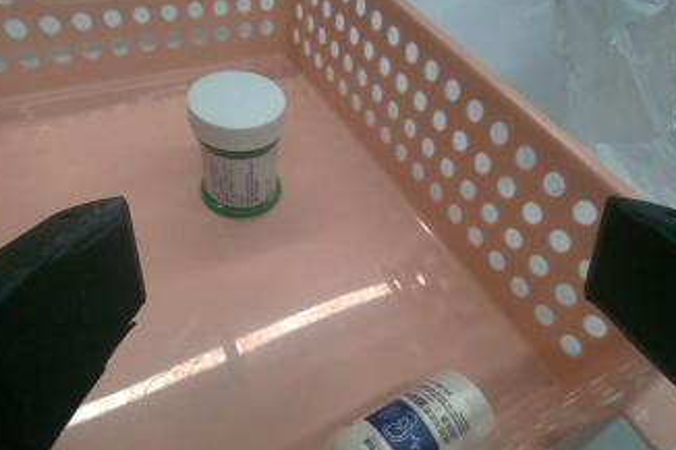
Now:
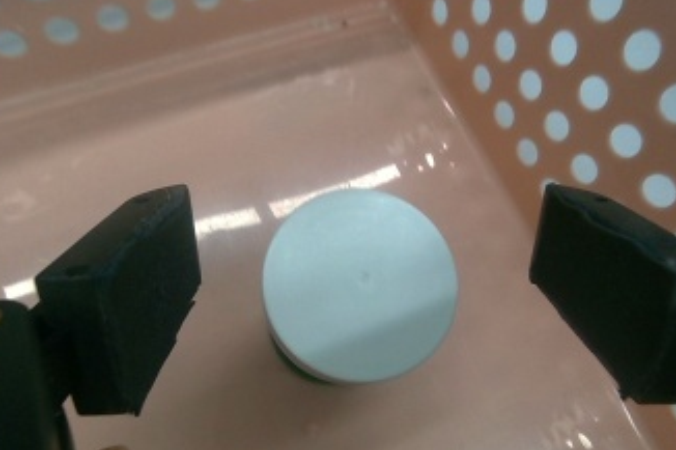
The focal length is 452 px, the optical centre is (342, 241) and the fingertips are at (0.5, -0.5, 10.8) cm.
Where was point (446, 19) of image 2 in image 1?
[310, 50]
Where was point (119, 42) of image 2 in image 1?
[96, 67]
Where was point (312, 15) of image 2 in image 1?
[235, 59]
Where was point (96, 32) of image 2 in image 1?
[82, 58]
